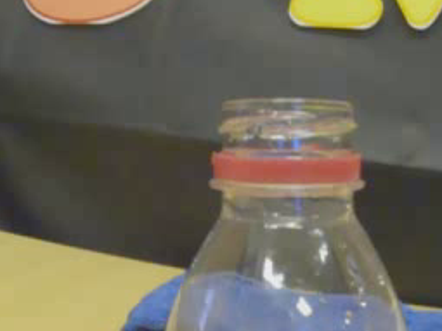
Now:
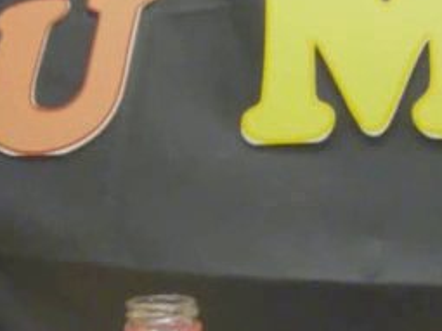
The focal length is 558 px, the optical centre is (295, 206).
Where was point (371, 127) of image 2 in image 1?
[417, 21]
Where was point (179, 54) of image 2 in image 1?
out of view
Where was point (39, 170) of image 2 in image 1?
[77, 38]
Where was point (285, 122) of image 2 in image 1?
[333, 7]
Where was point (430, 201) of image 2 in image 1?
out of view
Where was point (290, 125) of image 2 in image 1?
[337, 11]
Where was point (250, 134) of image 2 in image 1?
[297, 16]
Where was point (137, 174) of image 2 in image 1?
[180, 49]
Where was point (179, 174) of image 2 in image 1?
[222, 51]
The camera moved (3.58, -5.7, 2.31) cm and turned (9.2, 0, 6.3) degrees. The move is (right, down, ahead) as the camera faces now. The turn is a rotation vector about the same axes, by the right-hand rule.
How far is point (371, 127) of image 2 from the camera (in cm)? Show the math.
Same point in image 1: (417, 21)
Lens distortion: too large to triangulate
Depth by eye ≈ 63.1 cm
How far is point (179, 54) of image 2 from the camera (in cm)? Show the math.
Same point in image 1: out of view, so can't triangulate
Depth by eye ≈ 74.0 cm
